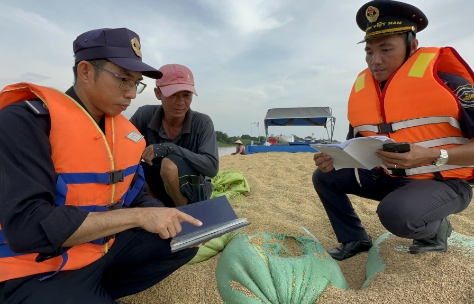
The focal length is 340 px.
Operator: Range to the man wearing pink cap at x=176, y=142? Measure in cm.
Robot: 199.6 centimeters.
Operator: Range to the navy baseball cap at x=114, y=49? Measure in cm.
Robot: 116.2 centimeters.
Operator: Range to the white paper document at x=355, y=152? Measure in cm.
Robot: 135.8 centimeters.
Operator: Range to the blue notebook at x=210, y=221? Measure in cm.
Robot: 126.9 centimeters.
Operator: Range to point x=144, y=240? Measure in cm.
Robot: 128.7 centimeters.
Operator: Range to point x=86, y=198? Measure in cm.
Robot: 112.6 centimeters.
